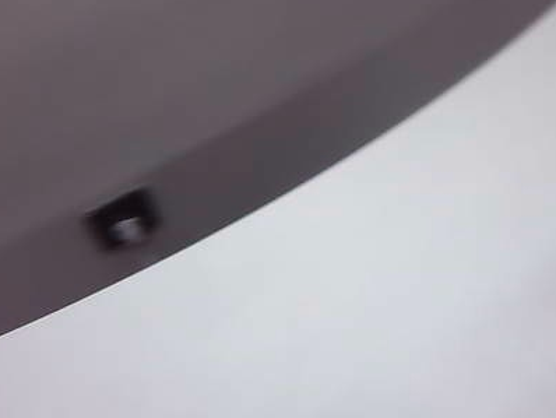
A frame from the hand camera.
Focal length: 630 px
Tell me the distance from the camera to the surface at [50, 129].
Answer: Depth: 28.3 inches.
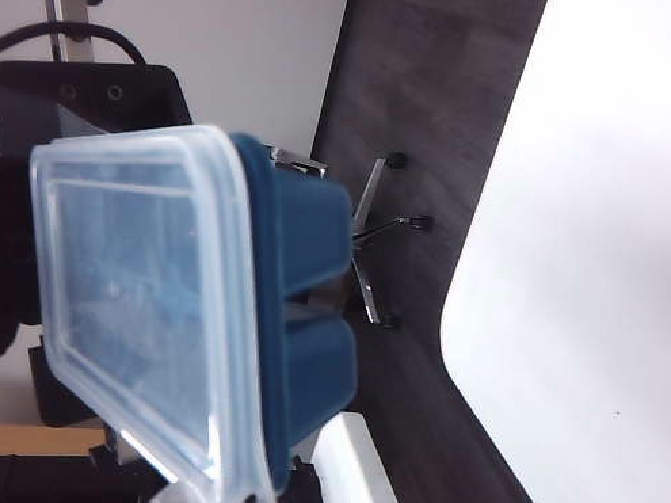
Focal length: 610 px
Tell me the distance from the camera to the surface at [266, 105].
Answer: Depth: 134.0 inches.
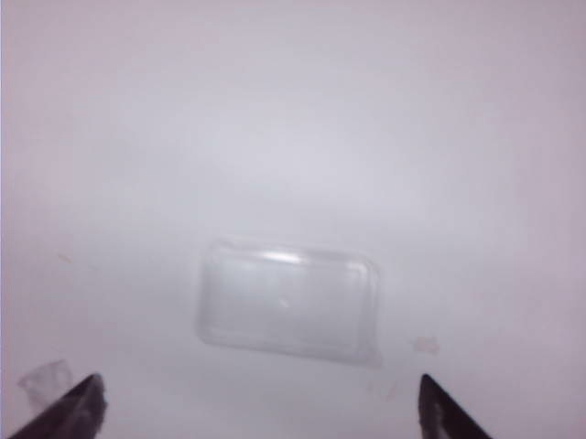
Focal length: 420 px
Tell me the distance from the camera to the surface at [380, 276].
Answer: Depth: 10.6 inches.
